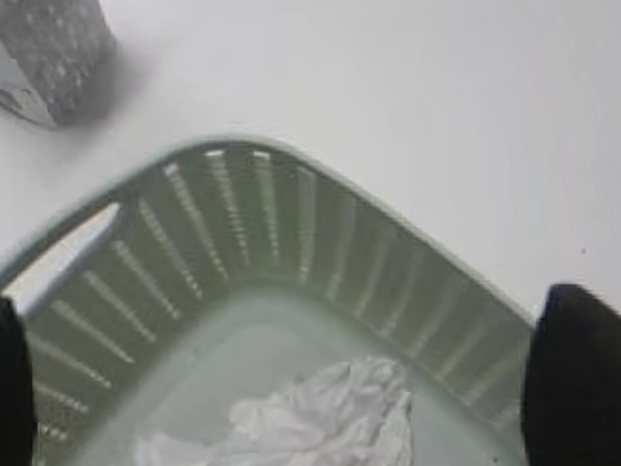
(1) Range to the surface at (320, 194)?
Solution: 0.232 m
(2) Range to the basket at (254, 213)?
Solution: 0.258 m
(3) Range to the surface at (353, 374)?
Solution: 0.284 m
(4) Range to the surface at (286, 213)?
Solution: 0.253 m
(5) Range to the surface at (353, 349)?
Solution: 0.287 m
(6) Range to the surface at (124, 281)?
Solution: 0.251 m
